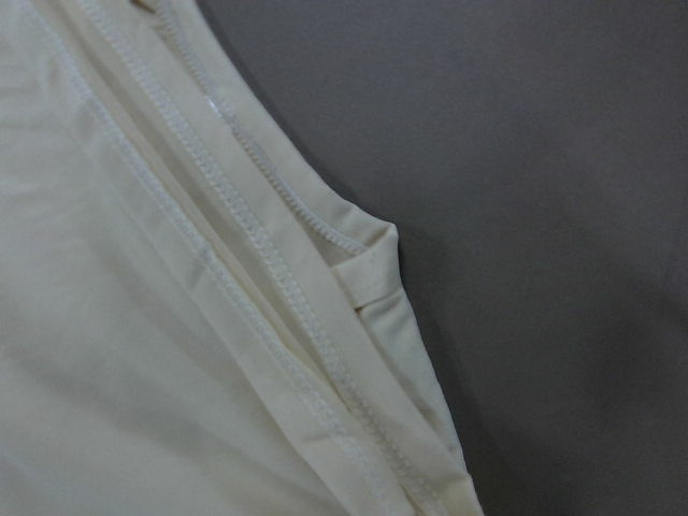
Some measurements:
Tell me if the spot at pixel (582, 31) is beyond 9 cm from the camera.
yes
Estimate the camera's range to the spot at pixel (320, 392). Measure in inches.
7.3 in
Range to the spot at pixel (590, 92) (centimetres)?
16.8 cm
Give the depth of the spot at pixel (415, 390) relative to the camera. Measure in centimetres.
17.8 cm
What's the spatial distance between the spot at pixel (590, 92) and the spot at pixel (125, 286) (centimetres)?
19.0 cm
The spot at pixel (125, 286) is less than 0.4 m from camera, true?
yes
